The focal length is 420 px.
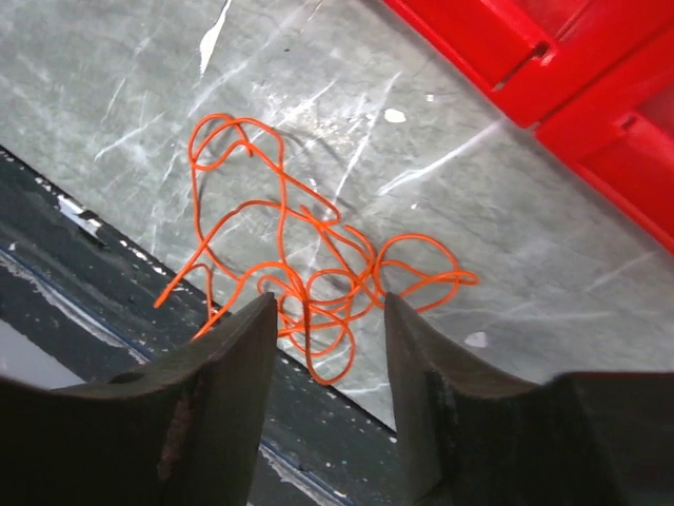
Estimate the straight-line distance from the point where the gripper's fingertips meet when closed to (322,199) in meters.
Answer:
0.05

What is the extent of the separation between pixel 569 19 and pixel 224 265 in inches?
7.12

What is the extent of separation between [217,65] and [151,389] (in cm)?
15.8

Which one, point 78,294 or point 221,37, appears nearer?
point 221,37

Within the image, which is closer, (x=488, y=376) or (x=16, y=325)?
(x=488, y=376)

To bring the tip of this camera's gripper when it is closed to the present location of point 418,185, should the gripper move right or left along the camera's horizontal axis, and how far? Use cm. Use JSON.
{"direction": "right", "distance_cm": 3.6}

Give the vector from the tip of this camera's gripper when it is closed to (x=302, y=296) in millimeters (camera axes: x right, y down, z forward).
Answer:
(-16, 4, 57)

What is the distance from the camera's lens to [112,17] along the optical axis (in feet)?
0.61

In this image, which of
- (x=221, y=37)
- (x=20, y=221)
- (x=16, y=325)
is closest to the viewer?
(x=221, y=37)

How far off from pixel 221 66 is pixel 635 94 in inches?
6.10

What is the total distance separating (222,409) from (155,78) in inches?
6.58

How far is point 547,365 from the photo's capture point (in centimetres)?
18.4

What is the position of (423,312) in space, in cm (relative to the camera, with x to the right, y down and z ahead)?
(3.7, 2.9, 19.3)

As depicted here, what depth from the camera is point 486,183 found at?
0.17 m

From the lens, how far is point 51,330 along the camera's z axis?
269 millimetres

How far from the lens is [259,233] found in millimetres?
204

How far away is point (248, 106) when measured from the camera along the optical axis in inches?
7.22

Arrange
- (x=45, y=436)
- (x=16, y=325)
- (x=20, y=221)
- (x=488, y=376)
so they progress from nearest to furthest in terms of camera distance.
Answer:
(x=45, y=436) → (x=488, y=376) → (x=20, y=221) → (x=16, y=325)

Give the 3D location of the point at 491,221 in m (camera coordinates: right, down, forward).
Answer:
(0.060, -0.012, 0.170)

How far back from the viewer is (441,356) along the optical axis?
0.09 m

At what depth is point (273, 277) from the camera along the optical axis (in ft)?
0.63

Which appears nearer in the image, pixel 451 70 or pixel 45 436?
pixel 45 436

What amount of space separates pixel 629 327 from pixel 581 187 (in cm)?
6.3

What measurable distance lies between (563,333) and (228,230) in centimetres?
16.3

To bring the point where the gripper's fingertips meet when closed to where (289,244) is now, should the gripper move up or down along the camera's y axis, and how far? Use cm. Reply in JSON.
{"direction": "up", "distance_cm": 2.2}

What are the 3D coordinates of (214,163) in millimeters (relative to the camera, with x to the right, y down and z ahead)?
(-62, -42, 197)

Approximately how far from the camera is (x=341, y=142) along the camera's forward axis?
177mm
